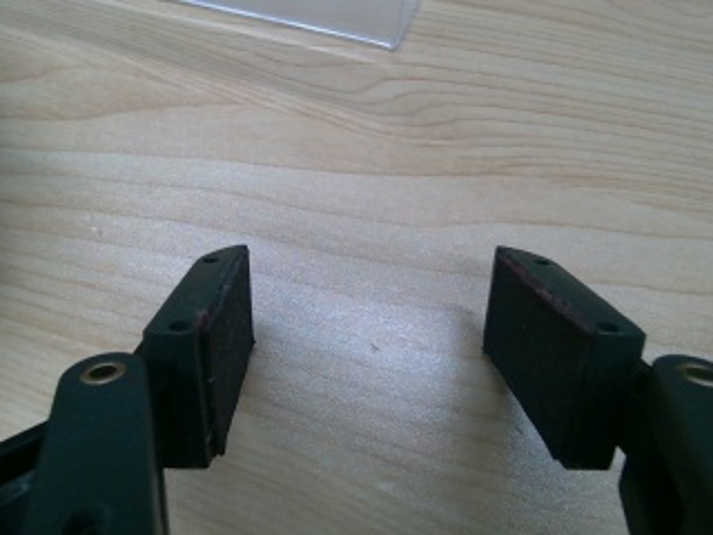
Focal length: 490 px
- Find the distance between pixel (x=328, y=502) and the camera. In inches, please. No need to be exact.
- about 4 in
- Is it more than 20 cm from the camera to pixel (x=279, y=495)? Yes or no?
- no
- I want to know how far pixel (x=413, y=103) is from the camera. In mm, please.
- about 152 mm
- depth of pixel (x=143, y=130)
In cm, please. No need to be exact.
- about 14 cm
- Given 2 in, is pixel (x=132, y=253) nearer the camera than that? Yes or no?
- no
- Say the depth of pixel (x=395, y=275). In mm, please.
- about 123 mm
